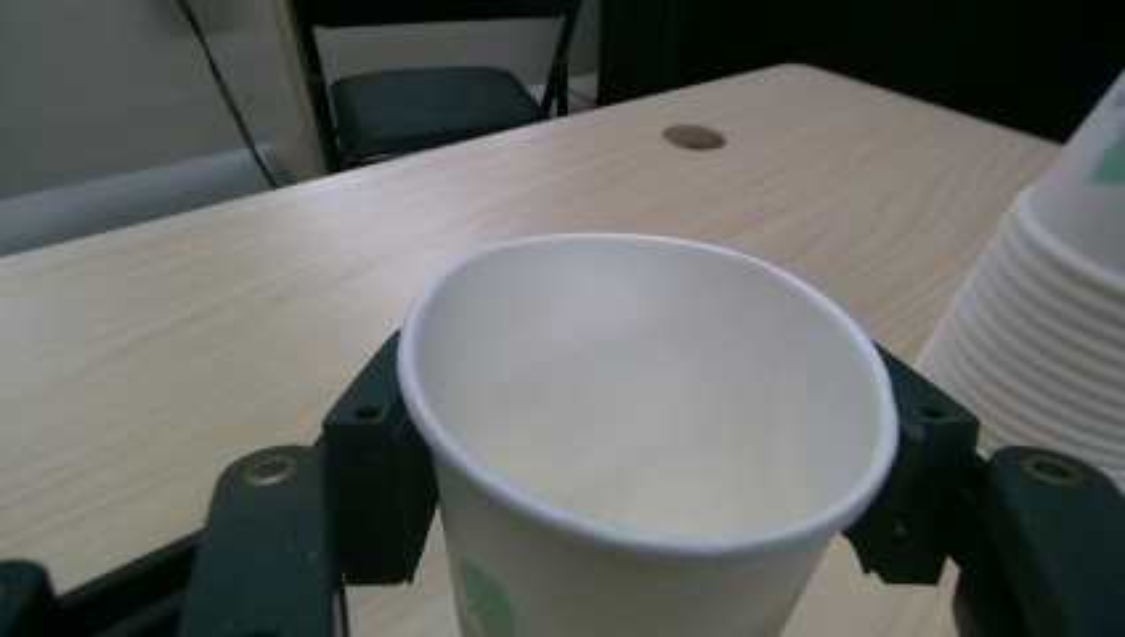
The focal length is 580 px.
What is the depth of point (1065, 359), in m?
0.151
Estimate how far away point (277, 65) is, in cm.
131.4
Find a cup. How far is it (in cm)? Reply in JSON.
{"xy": [638, 399], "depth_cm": 10.2}
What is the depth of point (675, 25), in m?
1.341
